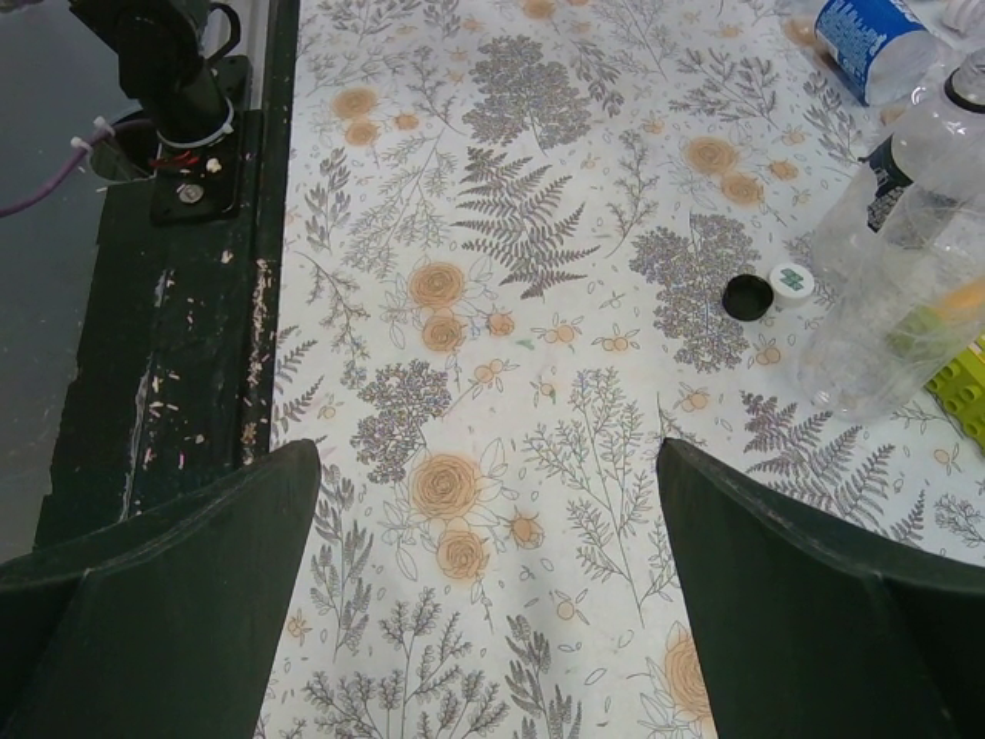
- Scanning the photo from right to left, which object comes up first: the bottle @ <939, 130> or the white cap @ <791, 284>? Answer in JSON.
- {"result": "the bottle"}
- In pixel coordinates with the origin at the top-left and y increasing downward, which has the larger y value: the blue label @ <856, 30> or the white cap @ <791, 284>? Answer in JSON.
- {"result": "the white cap"}
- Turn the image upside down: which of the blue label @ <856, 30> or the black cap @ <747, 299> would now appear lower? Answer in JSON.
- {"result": "the blue label"}
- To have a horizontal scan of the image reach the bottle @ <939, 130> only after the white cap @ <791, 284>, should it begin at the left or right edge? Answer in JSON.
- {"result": "left"}
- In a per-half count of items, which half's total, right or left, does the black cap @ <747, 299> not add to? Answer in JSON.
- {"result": "left"}
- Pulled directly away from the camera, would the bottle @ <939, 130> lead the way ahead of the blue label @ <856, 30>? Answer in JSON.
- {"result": "no"}
